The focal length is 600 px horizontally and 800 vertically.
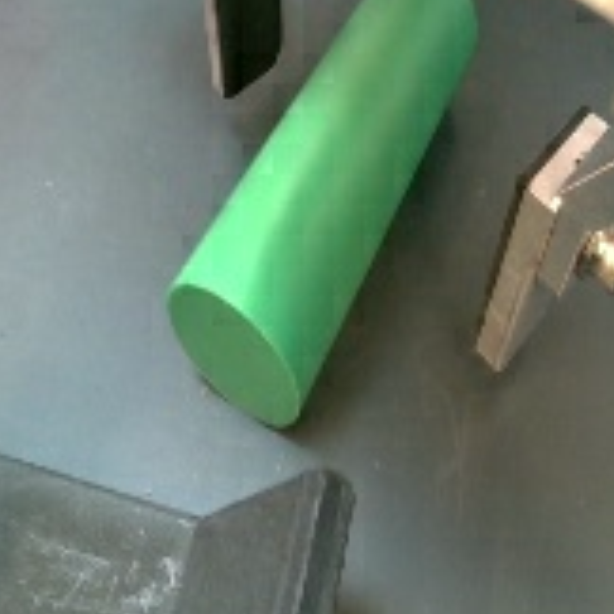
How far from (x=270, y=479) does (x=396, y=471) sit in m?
0.03

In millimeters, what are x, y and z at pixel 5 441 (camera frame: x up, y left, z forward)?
(-23, 67, 134)

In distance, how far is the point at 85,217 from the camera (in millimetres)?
164

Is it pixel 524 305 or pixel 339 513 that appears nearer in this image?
pixel 339 513

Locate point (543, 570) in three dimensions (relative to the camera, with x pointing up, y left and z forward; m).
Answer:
(-0.039, -0.047, 0.116)

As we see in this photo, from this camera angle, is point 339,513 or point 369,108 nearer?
point 339,513

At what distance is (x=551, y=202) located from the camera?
0.337ft

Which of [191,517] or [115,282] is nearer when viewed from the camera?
[191,517]

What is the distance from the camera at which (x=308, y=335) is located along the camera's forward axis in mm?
117

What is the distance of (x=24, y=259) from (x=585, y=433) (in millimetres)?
142

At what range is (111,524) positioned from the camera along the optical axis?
0.12 metres

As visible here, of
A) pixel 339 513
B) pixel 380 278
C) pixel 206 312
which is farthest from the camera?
pixel 380 278

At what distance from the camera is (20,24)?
207mm

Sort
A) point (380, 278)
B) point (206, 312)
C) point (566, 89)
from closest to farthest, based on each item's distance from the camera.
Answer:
point (206, 312), point (380, 278), point (566, 89)

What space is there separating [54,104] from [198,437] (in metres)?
0.10

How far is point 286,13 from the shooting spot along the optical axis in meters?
0.20

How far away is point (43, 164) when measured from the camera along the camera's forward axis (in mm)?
175

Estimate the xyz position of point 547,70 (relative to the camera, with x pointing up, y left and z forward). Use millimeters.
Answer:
(57, -77, 186)

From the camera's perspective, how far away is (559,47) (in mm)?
191

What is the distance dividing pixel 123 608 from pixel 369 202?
78 mm

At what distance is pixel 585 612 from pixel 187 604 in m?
0.07

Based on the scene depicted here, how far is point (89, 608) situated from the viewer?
110 millimetres

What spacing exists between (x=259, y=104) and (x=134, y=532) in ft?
0.35
